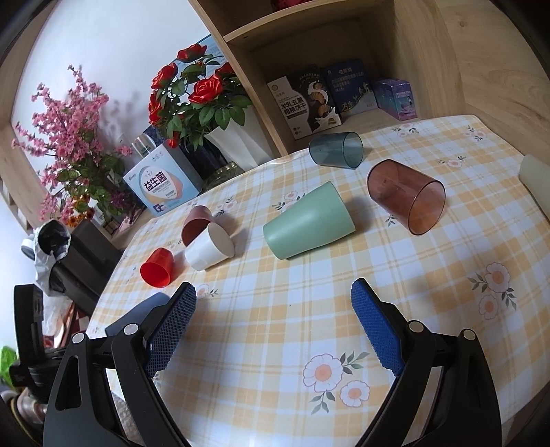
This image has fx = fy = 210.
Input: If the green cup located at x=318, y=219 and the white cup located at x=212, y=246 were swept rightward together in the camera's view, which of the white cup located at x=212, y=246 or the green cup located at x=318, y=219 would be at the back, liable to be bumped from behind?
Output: the white cup
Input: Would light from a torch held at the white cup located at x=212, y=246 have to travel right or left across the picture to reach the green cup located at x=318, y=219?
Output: right
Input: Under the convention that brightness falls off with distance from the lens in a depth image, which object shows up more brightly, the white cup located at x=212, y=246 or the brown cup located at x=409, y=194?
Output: the brown cup
